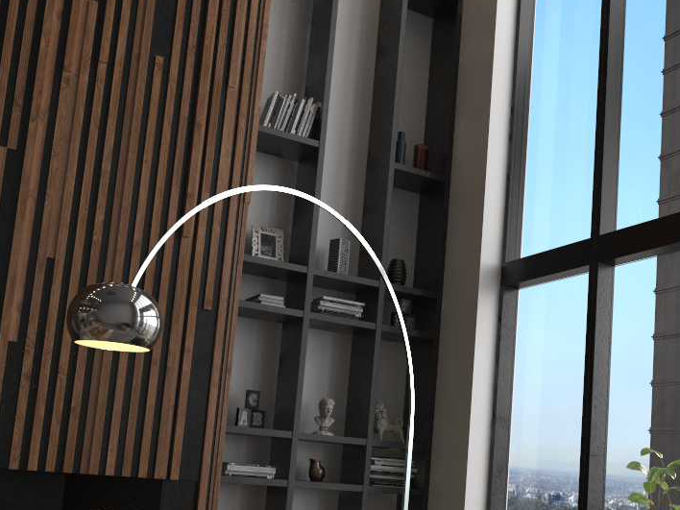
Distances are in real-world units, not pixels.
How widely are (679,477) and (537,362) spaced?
1.30 m

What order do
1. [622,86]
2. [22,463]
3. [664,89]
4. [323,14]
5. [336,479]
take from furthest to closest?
[323,14] → [336,479] → [622,86] → [664,89] → [22,463]

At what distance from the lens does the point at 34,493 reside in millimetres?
4598

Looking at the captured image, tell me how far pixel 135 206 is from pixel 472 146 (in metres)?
2.27

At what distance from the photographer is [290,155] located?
5.63m

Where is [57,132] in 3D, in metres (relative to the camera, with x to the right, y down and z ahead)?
(-1.47, -0.63, 4.59)

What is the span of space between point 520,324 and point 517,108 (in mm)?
1443

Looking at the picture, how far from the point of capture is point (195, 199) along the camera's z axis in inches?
191

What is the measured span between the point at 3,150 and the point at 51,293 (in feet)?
2.49

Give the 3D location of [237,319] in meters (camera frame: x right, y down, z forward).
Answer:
(-0.65, 0.41, 5.35)

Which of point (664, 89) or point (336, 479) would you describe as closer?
point (664, 89)

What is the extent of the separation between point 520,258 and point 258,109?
182 centimetres

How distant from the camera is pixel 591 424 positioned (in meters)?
4.36

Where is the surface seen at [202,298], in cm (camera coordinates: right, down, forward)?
(-77, 25, 477)

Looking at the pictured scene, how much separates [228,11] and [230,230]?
1.30 m

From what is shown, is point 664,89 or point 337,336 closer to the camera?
point 664,89

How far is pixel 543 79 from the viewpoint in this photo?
5579 millimetres

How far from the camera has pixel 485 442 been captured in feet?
16.7

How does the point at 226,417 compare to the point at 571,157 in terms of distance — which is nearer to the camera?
the point at 226,417

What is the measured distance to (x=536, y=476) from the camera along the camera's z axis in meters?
4.81

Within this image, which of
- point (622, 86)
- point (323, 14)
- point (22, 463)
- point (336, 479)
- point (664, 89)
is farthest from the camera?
point (323, 14)

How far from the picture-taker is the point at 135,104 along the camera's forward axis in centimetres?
479

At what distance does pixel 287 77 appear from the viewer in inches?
230
